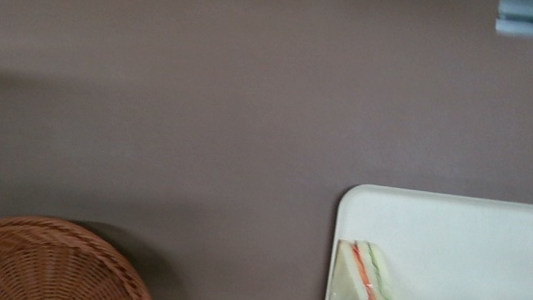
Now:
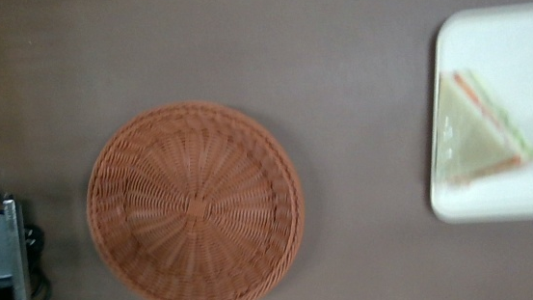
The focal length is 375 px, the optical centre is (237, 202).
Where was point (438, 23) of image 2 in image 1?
[343, 188]
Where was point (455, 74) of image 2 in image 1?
[353, 245]
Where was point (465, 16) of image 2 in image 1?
[370, 188]
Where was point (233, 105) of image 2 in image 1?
[117, 226]
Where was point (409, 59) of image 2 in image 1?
[309, 218]
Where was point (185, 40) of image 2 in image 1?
[79, 148]
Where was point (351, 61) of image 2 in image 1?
[249, 207]
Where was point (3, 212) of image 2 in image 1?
out of view
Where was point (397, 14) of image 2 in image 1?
[303, 171]
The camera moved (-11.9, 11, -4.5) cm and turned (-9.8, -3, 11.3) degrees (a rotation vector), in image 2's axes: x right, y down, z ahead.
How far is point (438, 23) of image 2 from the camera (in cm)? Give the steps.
Same point in image 1: (343, 188)
Lens distortion: small
Without the rotation = (343, 188) rotated by (9.8, 3, -11.3) degrees = (356, 99)
Disparity in x = 356 - 438 = -82 px
Pixels from centre = 356 - 237 = 119 px
Depth = (focal length * move right - pixels from centre * move ahead) / disparity = (375 * (-11.9) - 119 * (-4.5)) / (-82) = (-4462.5 - (-535.5)) / (-82) = -3927 / (-82) = 47.9 cm
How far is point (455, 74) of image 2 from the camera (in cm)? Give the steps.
Same point in image 1: (353, 245)
Lens distortion: small
Without the rotation = (353, 245) rotated by (9.8, 3, -11.3) degrees = (375, 155)
Disparity in y = 155 - 74 = 81 px
Pixels from centre = 155 - 202 = -47 px
Depth = (focal length * move down - pixels from centre * move ahead) / disparity = (375 * 11 - (-47) * (-4.5)) / 81 = (4125 - 211.5) / 81 = 3913.5 / 81 = 48.3 cm
